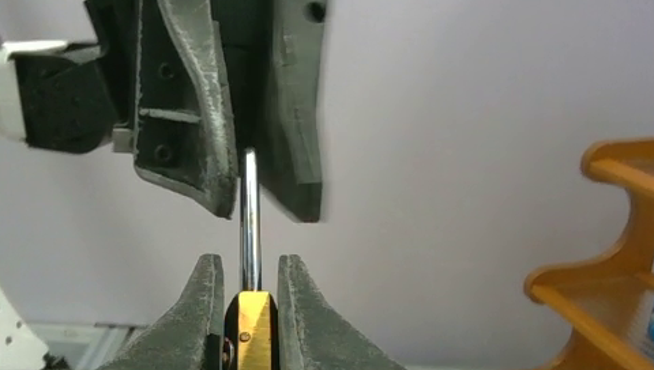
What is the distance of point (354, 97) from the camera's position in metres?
0.687

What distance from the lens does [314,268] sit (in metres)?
0.762

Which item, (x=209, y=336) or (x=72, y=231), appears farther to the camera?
(x=72, y=231)

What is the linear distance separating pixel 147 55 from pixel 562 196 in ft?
2.058

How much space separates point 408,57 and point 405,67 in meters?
0.011

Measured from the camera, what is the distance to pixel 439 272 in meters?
0.765

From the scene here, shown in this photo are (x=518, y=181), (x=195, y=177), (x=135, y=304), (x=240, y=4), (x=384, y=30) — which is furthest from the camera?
(x=135, y=304)

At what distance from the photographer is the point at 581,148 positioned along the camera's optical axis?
2.331 ft

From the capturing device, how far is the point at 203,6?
0.188 m

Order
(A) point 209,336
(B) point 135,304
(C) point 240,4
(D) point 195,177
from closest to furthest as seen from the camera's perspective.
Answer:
(A) point 209,336 → (D) point 195,177 → (C) point 240,4 → (B) point 135,304

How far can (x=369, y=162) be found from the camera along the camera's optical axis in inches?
28.13

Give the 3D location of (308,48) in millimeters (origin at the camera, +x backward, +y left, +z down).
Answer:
(-195, 7, -45)

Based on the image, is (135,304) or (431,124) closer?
(431,124)

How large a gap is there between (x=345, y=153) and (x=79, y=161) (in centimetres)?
32.9

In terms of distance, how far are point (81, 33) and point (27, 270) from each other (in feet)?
1.099

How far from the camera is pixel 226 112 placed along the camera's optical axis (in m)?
0.167

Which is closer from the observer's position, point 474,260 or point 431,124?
point 431,124

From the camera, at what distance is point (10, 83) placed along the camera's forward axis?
32.8 cm

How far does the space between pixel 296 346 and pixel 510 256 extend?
71.1 cm

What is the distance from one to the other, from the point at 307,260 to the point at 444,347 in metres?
0.222

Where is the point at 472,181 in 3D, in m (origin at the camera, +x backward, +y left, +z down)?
(-0.724, -0.168, -0.004)

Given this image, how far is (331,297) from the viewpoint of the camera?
77.6 cm

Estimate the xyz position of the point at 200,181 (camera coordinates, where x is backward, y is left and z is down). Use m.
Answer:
(-0.184, 0.040, -0.001)
